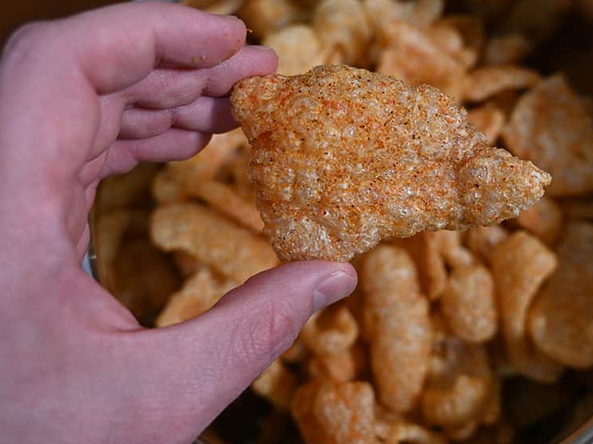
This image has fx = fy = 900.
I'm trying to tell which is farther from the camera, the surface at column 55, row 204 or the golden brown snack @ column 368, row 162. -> the golden brown snack @ column 368, row 162
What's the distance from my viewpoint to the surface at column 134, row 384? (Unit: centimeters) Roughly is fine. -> around 19 cm
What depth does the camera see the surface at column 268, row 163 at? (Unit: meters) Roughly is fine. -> around 0.24 m
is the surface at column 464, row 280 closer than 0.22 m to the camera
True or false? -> false
